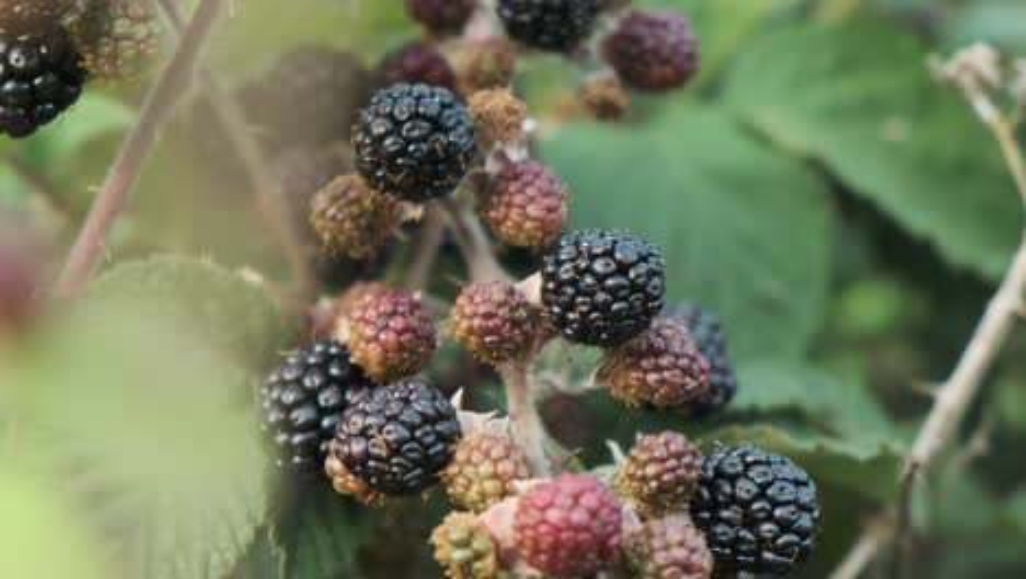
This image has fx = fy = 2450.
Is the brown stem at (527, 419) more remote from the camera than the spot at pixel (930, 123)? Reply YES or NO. NO
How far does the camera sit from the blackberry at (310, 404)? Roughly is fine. 33 cm
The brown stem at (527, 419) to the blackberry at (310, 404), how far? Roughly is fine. 3 cm
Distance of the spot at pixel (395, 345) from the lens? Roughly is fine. 33 cm
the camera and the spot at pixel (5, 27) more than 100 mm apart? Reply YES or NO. YES
